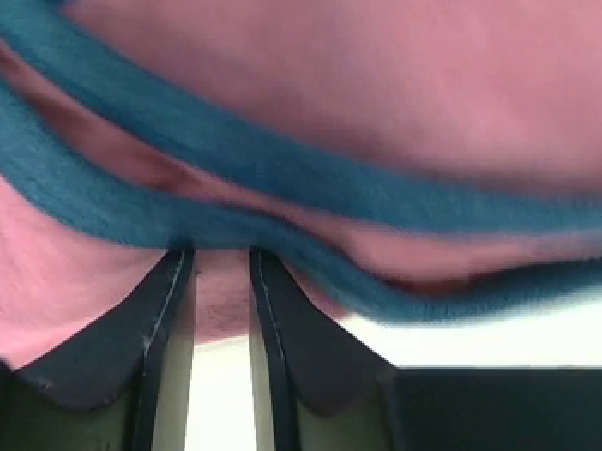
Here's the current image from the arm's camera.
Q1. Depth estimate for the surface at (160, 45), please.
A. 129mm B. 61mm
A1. A

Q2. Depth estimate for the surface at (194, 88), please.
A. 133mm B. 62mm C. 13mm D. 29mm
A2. A

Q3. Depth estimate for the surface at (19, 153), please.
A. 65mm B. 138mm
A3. B

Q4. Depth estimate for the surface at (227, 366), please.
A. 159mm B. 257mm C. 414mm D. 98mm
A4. A

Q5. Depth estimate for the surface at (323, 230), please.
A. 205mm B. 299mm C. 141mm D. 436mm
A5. C

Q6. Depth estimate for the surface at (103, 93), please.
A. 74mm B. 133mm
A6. B

